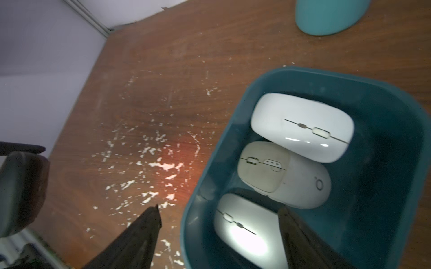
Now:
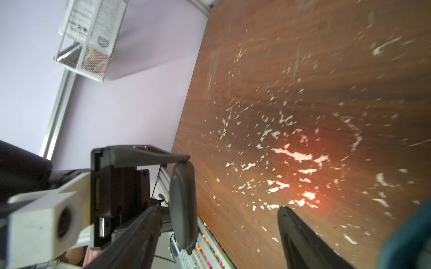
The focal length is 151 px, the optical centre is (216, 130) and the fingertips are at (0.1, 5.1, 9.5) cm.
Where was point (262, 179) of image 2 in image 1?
[138, 193]
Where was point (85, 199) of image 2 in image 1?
out of view
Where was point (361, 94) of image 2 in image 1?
[201, 119]
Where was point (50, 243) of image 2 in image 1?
out of view
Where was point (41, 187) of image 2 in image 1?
out of view
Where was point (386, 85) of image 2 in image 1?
[211, 114]
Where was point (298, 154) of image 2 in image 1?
[166, 165]
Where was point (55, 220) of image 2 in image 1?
out of view
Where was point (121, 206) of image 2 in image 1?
out of view
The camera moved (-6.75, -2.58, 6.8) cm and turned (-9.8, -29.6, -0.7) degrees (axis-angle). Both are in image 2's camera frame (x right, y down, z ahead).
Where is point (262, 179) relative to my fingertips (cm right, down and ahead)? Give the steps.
Same point in image 1: (138, 193)
Lens distortion: small
Corrected for the turn = (138, 193) rotated by (9.8, 29.6, 0.7) degrees = (223, 159)
Shift in x = 223 - 262 = -39 px
Pixels from centre = 223 - 216 = 7 px
Depth = (focal length * move right - pixels from centre * move ahead) / shift = (151 * (-6.75) - 7 * 6.8) / (-39) = (-1019.25 - 47.6) / (-39) = -1066.85 / (-39) = 27.4 cm
Right of the camera: about 8.3 cm
Down from the camera: about 8.2 cm
Offset = (right, down, depth) - fingertips = (8.3, 8.2, 27.4) - (0.1, 5.1, 9.5) = (8.2, 3.1, 17.9) cm
If I closed now, would that point be between the fingertips? no
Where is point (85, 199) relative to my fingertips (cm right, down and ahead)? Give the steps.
Same point in image 1: out of view, so can't triangulate
Estimated depth: about 15.2 cm
Right of the camera: about -13.2 cm
Down from the camera: about 6.4 cm
Offset = (right, down, depth) - fingertips = (-13.2, 6.4, 15.2) - (0.1, 5.1, 9.5) = (-13.3, 1.3, 5.7) cm
If I closed now, would that point be between the fingertips? no
